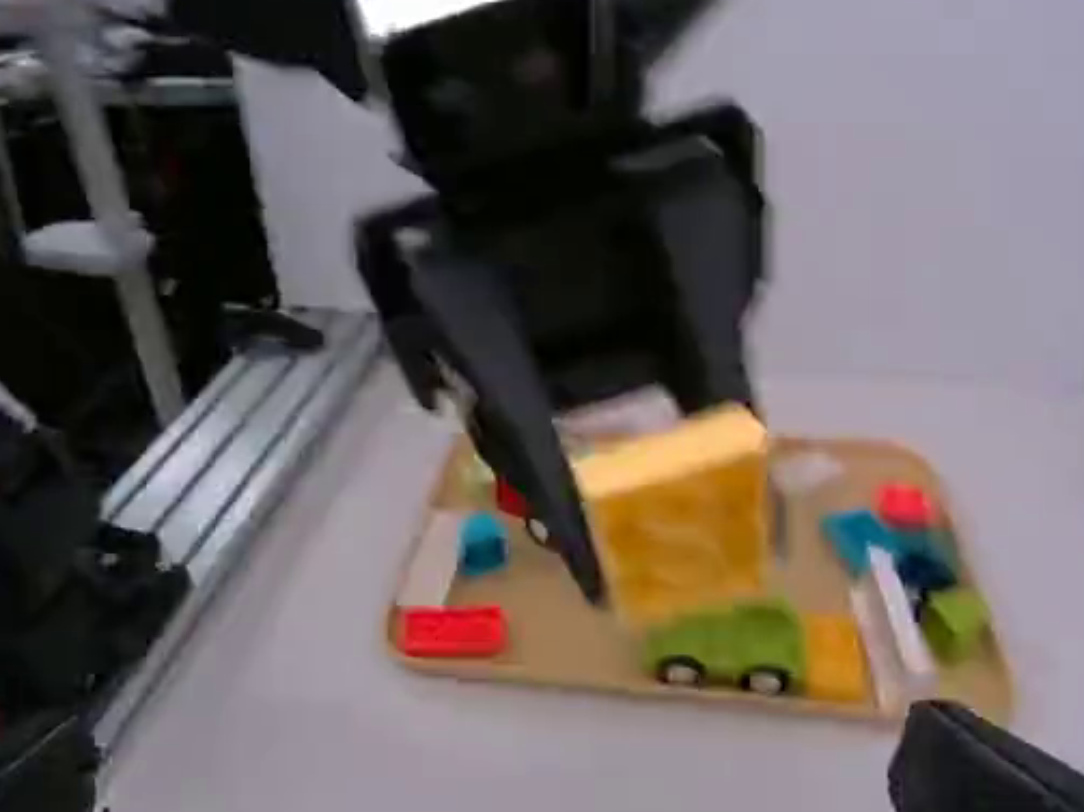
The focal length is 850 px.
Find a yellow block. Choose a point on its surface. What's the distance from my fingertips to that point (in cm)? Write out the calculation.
Where the fingertips would meet: pixel (500, 752), depth ≈ 9.5 cm
Yellow block: pixel (832, 638), depth ≈ 51.0 cm
Ahead = object depth − fingertip depth = 51.0 − 9.5 = 41.5 cm
Right of the fingertips ≈ 20.4 cm
Down from the fingertips ≈ 8.4 cm
Total distance = √(ahead² + right² + down²) = √(41.5² + 20.4² + 8.4²) = 47.0 cm
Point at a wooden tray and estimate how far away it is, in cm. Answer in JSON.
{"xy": [570, 642], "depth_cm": 54.1}
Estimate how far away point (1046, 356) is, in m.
0.741
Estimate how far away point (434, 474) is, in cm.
69.9
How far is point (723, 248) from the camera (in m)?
0.181
